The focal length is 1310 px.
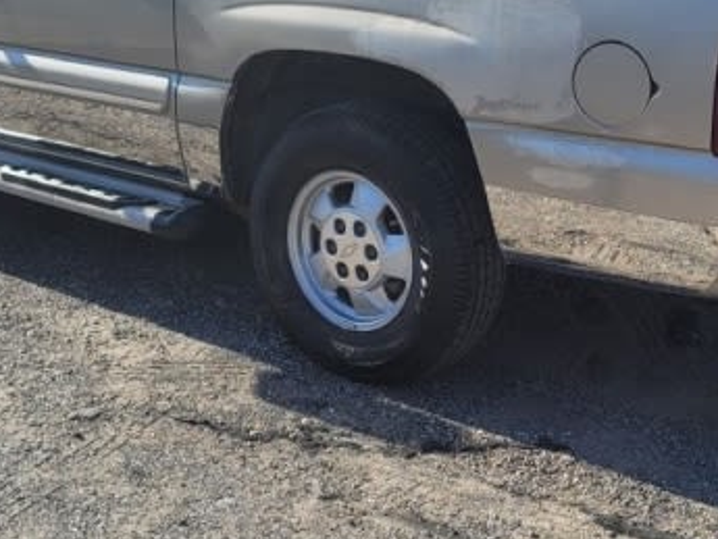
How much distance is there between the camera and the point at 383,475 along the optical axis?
3391 millimetres

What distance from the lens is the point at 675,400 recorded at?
3.80 m

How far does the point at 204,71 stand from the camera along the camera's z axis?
395 centimetres

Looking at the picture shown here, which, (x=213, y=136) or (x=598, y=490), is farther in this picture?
(x=213, y=136)

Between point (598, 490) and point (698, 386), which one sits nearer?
point (598, 490)

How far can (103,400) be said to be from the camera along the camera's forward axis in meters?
3.85

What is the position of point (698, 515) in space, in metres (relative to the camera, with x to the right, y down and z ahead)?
(0.82, 0.59, 3.16)

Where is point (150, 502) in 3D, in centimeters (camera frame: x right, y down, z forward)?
(-51, 57, 326)

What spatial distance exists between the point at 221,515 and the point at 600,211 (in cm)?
118

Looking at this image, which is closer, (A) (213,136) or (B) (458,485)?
(B) (458,485)

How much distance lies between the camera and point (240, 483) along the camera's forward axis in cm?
335

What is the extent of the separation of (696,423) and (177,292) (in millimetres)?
1971

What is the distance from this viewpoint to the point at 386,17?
3.44 meters

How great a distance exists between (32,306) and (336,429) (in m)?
1.48

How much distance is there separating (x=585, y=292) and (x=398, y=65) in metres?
1.48

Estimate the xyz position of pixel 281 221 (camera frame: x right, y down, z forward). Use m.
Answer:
(-0.23, -0.14, 3.92)

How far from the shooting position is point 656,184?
10.1 ft

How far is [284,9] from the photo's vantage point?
12.0 ft

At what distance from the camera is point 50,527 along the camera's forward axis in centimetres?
316

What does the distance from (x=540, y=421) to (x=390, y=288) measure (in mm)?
572

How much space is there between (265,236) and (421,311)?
599 millimetres
